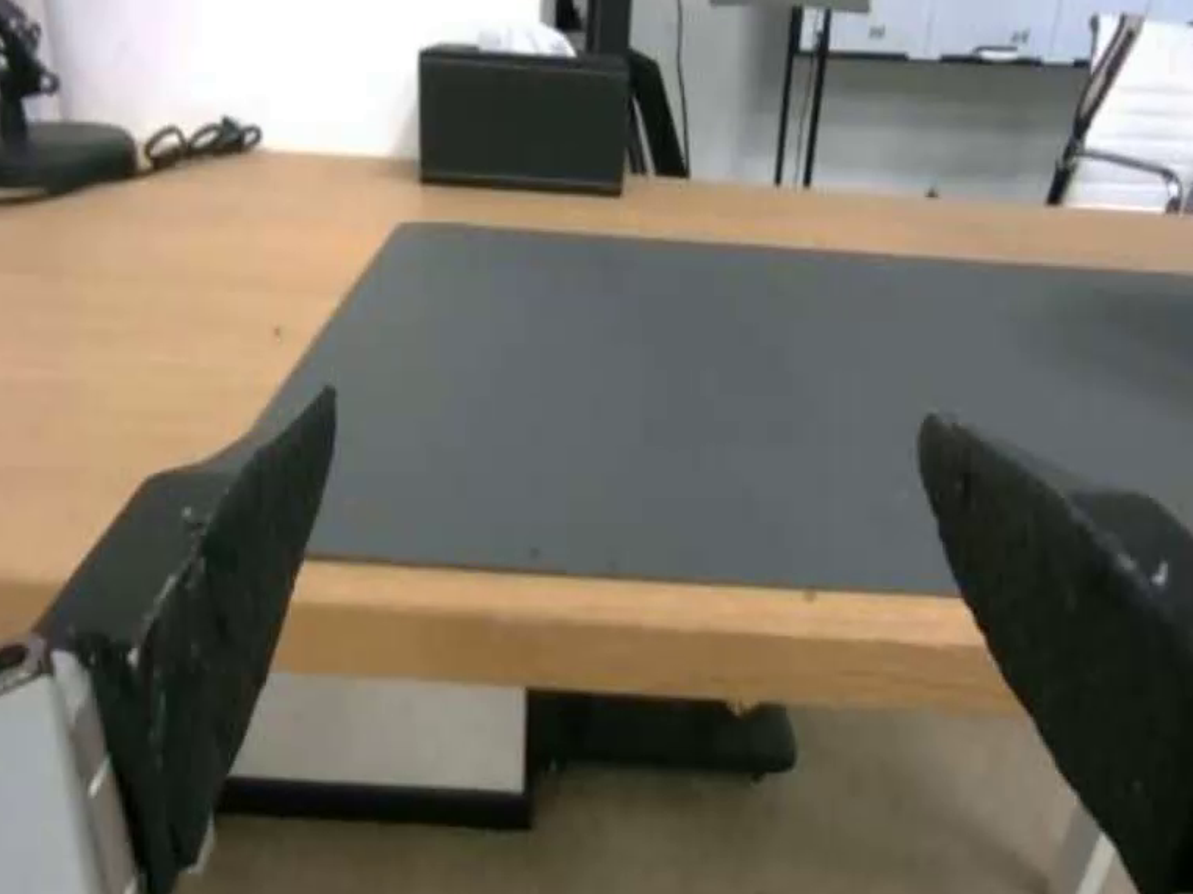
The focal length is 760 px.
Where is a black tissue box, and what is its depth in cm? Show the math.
Location: (506, 119)
Edges: (421, 112), (627, 126)
Span in pixels = sqrt((627 - 421)^2 + (126 - 112)^2) = 206 px
Actual span: about 19.9 cm
Distance from the camera = focal length * actual span / span in pixels = 760 * 19.9 / 206 = 73.4 cm
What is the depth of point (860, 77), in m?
3.029
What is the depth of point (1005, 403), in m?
0.401
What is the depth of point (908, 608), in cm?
26.9
